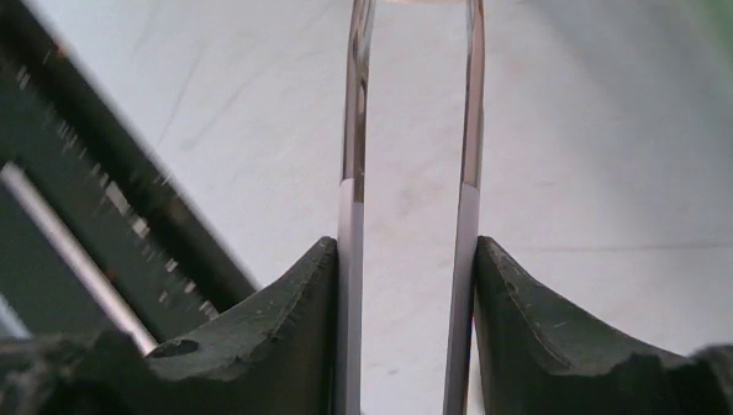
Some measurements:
Q: In this picture, how far from the camera is the spot at x=501, y=171? Use inches.
A: Approx. 10.8 inches
Q: Depth to the spot at x=259, y=61, please. Use inches.
A: Approx. 11.9 inches
Q: How far into the scene is the spot at x=274, y=120, counting from the camera? Use inches.
A: Approx. 12.1 inches
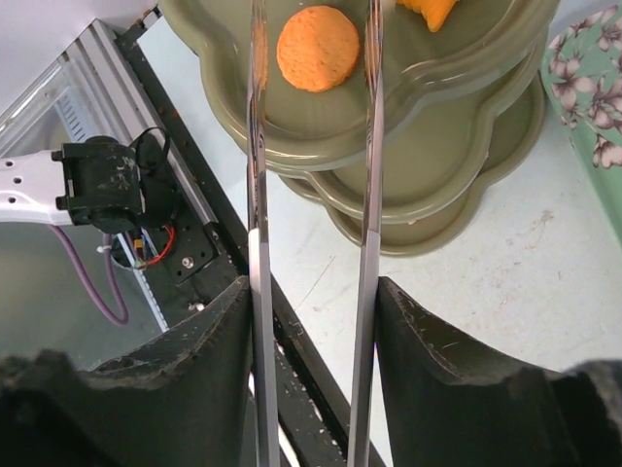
Q: In this picture, how far from the camera is the spot at x=357, y=38? Use inches.
A: Approx. 7.9 inches
Q: Depth to the spot at x=61, y=303, please. Use inches.
A: Approx. 23.1 inches
Q: How far into the scene is the spot at x=508, y=218, counting from the camera? Use inches.
A: Approx. 15.8 inches
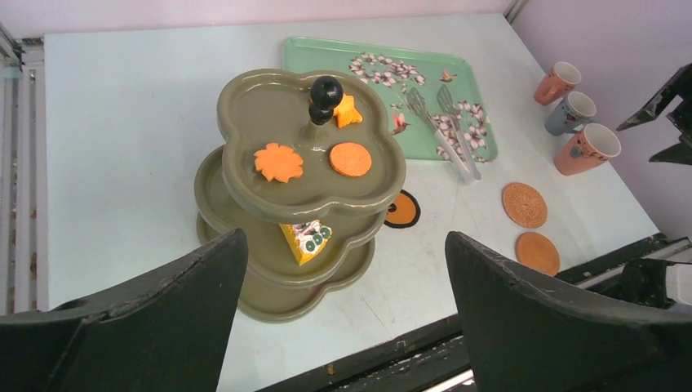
Q: In this picture, how far from the camera is the spot at x=335, y=304? Use inches.
A: Approx. 21.3 inches
Q: Depth to the spot at x=147, y=172, please. Use inches.
A: Approx. 22.5 inches
Q: How far into the scene is the spot at x=422, y=292, counting from the camera? Use inches.
A: Approx. 22.9 inches
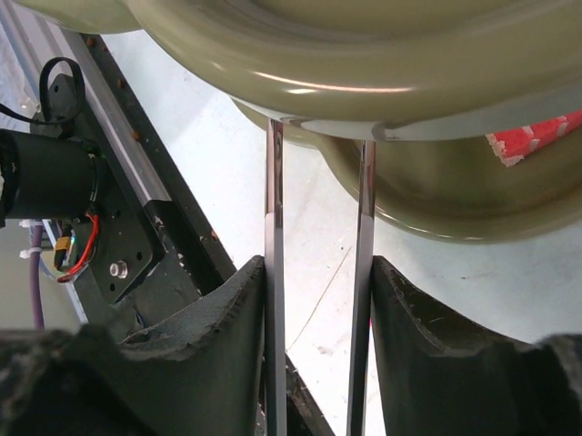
Q: In this picture, how far from the camera is the spot at x=111, y=99? Use inches.
A: Approx. 13.2 inches
Q: Depth to the spot at x=205, y=30, please. Use inches.
A: Approx. 2.6 inches
Q: How far into the scene is the spot at x=511, y=182, counting from the camera? Use inches.
A: Approx. 6.4 inches
